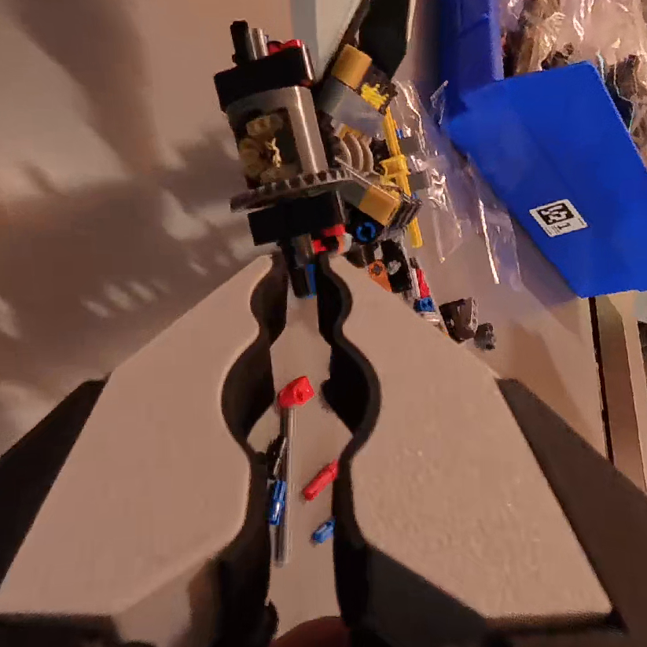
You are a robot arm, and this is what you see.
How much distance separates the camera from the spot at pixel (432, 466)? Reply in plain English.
The distance from the camera to the spot at pixel (432, 466) is 0.081m.

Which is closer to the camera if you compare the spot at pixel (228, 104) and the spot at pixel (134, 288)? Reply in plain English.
Comparing the spot at pixel (228, 104) with the spot at pixel (134, 288), the nearer to the camera is the spot at pixel (228, 104).

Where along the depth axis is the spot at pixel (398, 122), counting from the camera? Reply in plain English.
From the lens, the spot at pixel (398, 122) is about 0.369m away.

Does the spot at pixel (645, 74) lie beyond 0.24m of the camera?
yes

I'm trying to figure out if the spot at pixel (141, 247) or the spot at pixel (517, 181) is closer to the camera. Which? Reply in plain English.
Of the spot at pixel (141, 247) and the spot at pixel (517, 181), the lower depth value goes to the spot at pixel (141, 247).

